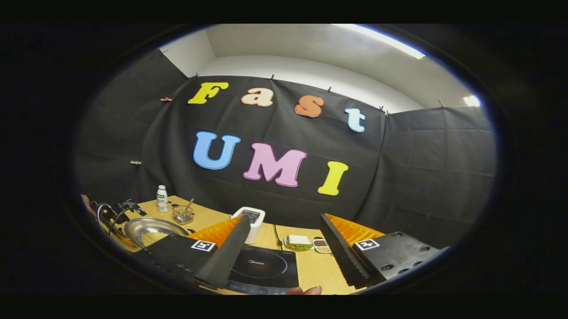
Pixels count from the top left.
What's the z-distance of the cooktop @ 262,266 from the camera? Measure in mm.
Roughly 350 mm from the viewpoint.
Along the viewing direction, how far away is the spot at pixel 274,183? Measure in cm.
That's 87.0 cm.
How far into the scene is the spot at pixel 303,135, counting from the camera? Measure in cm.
Approximately 85.8 cm.
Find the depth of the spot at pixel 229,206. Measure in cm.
I'd say 89.3 cm.
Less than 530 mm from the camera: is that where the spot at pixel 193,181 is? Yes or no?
no
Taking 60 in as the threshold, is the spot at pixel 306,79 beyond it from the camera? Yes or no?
no
